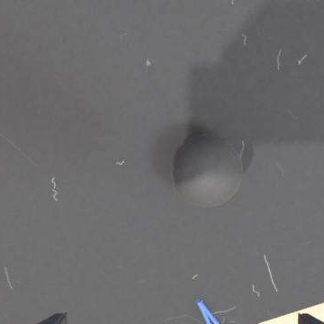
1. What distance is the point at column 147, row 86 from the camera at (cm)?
Roughly 24.9 cm.
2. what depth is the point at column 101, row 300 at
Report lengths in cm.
Somewhere near 30.6 cm.
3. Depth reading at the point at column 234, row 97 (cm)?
25.3 cm, roughly.
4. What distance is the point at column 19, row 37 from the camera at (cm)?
Roughly 23.6 cm.
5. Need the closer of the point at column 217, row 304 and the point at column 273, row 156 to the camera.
The point at column 273, row 156 is closer.
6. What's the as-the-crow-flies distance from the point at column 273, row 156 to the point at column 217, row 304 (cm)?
12.3 cm or so.
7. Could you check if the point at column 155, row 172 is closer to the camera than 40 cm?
Yep.
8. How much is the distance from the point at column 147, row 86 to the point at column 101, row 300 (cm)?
Looks like 15.9 cm.
